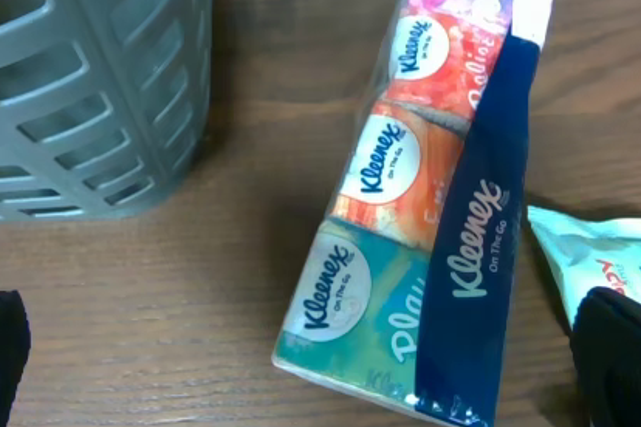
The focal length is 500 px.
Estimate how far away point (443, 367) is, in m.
0.16
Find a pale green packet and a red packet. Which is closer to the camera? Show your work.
Pale green packet: pixel (347, 341), depth ≈ 16.4 cm
Red packet: pixel (403, 163), depth ≈ 18.9 cm
Depths: 16.4 < 18.9
Closer: pale green packet
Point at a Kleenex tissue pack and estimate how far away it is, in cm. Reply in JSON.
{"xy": [395, 322], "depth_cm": 16.6}
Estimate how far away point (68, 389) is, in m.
0.21
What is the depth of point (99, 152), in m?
0.15
